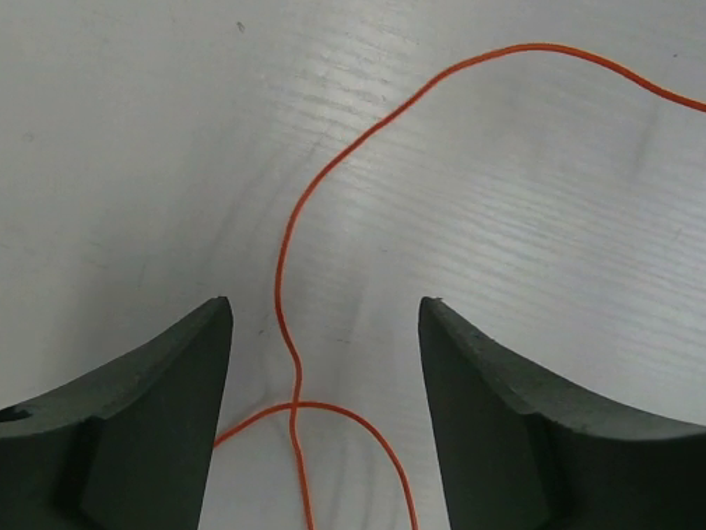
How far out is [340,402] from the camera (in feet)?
0.61

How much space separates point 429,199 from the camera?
0.18 metres

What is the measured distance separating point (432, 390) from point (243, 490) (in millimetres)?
89

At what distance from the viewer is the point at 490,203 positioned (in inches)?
7.19

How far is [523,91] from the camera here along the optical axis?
0.18 metres

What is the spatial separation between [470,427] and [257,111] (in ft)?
0.38

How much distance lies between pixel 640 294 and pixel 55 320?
0.20m

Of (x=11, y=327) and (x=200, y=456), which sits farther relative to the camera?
(x=11, y=327)

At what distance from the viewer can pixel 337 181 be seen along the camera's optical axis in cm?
17.6

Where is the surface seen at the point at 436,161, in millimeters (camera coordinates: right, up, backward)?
(27, 34, -179)

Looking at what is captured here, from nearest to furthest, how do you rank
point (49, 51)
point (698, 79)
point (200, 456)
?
point (200, 456), point (49, 51), point (698, 79)

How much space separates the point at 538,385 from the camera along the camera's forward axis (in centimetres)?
9.0

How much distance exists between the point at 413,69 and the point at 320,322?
87 mm

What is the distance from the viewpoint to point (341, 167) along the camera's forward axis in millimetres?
175

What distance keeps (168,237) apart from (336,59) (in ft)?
0.25

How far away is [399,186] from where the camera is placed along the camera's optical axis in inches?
7.02

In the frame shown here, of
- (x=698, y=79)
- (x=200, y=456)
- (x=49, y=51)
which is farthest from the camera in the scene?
(x=698, y=79)

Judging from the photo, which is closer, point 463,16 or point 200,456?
point 200,456

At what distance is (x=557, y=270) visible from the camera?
189mm

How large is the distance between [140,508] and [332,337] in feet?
0.35

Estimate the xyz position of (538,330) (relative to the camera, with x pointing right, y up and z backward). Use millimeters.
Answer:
(63, -22, -191)

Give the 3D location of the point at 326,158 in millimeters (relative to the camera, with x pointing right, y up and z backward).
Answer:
(-9, 34, -174)
